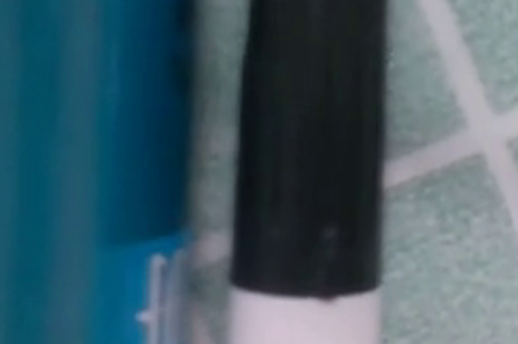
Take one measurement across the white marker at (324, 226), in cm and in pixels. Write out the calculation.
Real size ≈ 1.5 cm
Edge pixels: (234, 224), (381, 228)
Apparent size = sqrt((381 - 234)^2 + (228 - 224)^2) = 147 px
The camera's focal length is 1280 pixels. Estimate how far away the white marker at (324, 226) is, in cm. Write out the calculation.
Distance = focal length * real size / apparent size = 1280 * 1.5 / 147 = 13.1 cm
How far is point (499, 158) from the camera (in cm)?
13.7
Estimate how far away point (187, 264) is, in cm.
13.4
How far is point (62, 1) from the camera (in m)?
0.12
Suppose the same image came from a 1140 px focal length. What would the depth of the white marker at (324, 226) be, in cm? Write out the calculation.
Distance = focal length * real size / apparent size = 1140 * 1.5 / 147 = 11.6 cm
